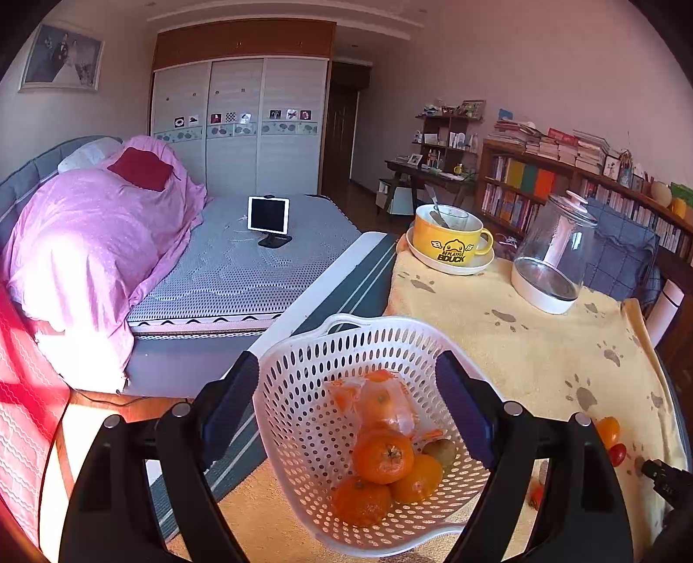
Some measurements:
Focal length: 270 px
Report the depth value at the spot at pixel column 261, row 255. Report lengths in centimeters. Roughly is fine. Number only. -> 118
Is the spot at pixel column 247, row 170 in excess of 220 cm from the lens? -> yes
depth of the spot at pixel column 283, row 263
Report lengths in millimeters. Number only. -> 1137
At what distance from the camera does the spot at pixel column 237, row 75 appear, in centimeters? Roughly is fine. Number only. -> 242
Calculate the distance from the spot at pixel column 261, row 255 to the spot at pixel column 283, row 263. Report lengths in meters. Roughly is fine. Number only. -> 0.13
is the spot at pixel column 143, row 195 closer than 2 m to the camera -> yes
